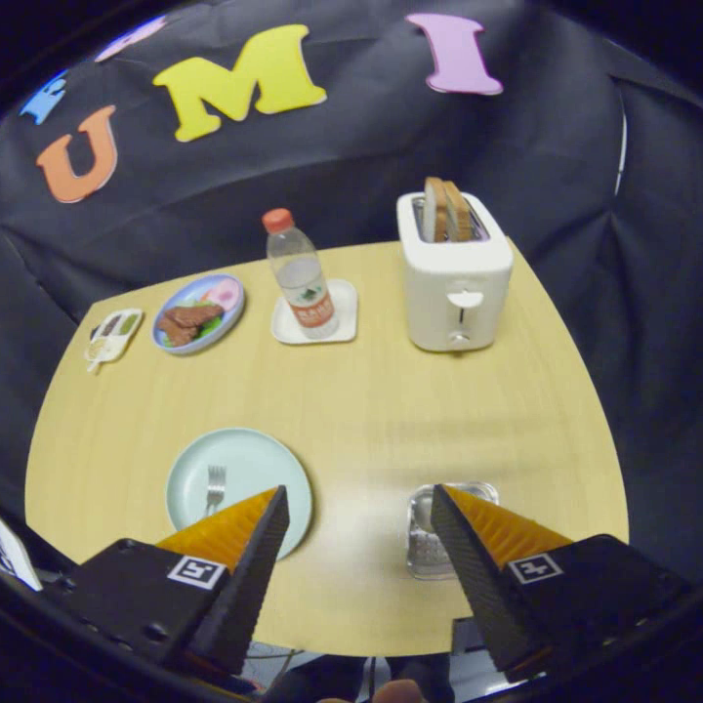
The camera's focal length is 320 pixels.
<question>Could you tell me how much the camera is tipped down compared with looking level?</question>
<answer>53 deg</answer>
